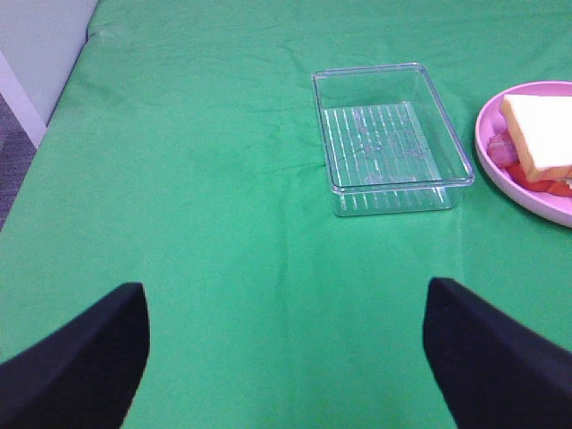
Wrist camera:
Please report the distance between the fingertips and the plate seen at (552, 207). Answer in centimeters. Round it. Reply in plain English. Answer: The Euclidean distance from the gripper fingertips to the plate seen at (552, 207) is 38 cm.
